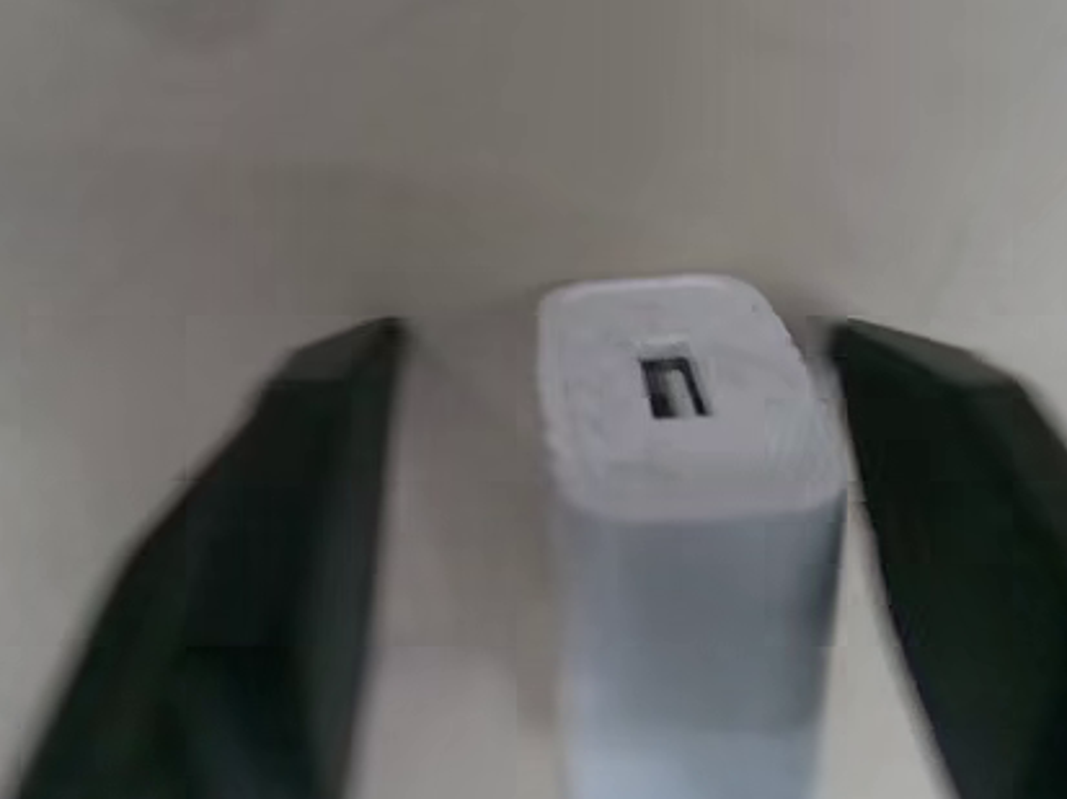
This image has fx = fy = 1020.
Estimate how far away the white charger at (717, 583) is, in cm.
8.1
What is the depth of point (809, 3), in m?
0.090
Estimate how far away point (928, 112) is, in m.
0.095
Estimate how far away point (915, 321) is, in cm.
10.5
